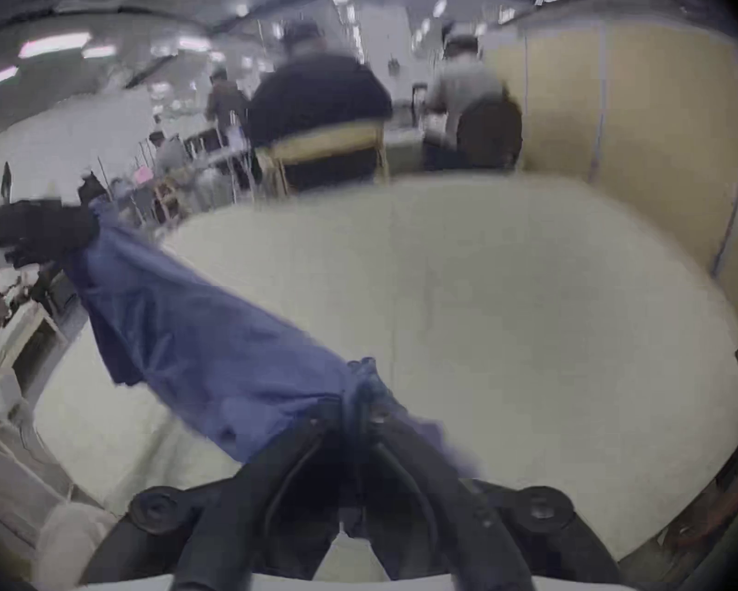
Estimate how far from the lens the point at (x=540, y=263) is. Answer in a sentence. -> Relative to the camera, the point at (x=540, y=263) sits at a depth of 500 mm.
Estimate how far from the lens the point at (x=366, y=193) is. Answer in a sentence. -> Relative to the camera, the point at (x=366, y=193) sits at a depth of 991 mm.
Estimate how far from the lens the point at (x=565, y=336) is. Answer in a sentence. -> Relative to the camera, the point at (x=565, y=336) sits at a depth of 349 mm.
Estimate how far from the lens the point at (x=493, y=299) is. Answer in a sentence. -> Relative to the camera, the point at (x=493, y=299) sits at a depth of 442 mm.
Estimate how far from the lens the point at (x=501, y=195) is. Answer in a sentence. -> Relative to the camera, the point at (x=501, y=195) sits at a depth of 837 mm.
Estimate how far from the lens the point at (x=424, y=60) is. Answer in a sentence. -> Relative to the camera, the point at (x=424, y=60) sits at a depth of 4274 mm.
